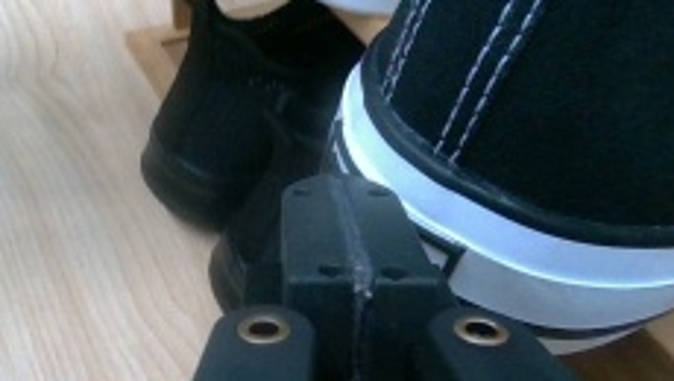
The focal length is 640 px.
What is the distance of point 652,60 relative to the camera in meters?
0.126

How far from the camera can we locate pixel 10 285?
1.058 ft

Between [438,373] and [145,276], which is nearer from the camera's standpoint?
[438,373]

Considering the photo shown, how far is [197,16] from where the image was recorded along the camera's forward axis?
0.949 feet

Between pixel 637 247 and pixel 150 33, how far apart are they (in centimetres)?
40.4

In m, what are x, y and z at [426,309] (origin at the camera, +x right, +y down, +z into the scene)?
(0.011, 0.015, 0.082)

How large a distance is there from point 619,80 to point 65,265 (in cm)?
29.8

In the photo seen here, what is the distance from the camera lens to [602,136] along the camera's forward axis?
0.436 feet

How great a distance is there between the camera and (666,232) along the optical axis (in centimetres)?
14.3

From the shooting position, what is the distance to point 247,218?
301 mm

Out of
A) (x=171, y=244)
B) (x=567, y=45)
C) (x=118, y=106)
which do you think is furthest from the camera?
(x=118, y=106)

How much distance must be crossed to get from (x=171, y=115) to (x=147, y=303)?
0.100 metres

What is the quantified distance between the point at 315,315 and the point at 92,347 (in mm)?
264

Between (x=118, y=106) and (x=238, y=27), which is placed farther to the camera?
(x=118, y=106)

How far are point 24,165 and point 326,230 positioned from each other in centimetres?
34.3

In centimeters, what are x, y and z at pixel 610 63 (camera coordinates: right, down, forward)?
(5.1, -2.4, 12.6)

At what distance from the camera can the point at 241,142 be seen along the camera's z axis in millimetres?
313

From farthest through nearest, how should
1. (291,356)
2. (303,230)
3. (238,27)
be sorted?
(238,27)
(303,230)
(291,356)

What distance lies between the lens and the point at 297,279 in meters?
0.081

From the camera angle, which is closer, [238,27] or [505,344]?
[505,344]

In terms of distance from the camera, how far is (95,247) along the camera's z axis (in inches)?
13.67

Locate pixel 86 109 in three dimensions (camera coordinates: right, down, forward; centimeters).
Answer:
(-17.0, -5.5, 41.8)

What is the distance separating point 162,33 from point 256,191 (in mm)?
224
